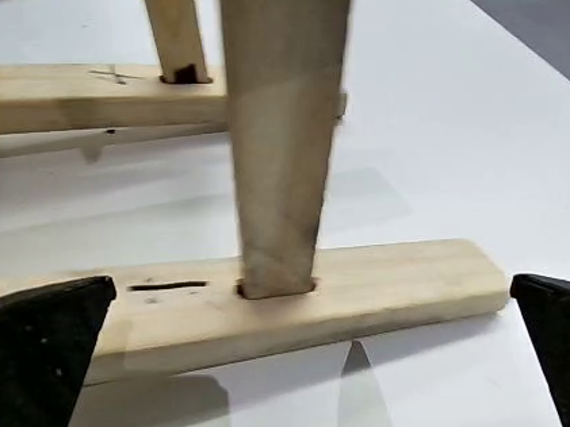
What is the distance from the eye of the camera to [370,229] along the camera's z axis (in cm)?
22.7

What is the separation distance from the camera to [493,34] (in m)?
0.480

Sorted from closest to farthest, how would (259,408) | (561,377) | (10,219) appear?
(561,377) → (259,408) → (10,219)

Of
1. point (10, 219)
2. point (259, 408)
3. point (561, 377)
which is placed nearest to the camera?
point (561, 377)

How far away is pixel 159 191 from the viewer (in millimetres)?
229

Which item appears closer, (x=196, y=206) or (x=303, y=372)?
(x=303, y=372)

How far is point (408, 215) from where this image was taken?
0.787ft

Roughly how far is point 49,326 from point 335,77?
78 millimetres

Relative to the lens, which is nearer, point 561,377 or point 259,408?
point 561,377

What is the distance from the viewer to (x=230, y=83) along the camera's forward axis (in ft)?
0.324

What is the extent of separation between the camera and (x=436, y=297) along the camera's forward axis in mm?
172

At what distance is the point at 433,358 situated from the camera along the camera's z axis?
0.168m

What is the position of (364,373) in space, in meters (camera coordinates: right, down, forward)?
(0.033, 0.066, 0.160)

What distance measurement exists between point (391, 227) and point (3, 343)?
19.6cm

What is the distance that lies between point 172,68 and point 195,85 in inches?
0.62

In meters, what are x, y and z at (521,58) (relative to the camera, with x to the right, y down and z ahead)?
(0.246, -0.159, 0.442)

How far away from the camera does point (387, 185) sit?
0.259 meters

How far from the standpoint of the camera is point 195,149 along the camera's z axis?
26.0cm

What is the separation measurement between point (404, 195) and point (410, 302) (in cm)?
10.1

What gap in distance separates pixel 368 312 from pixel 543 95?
0.337 metres

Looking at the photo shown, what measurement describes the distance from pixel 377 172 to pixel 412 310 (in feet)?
0.394

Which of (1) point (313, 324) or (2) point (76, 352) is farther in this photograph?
(1) point (313, 324)

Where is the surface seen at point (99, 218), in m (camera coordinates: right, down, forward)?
(-0.092, 0.003, 0.209)
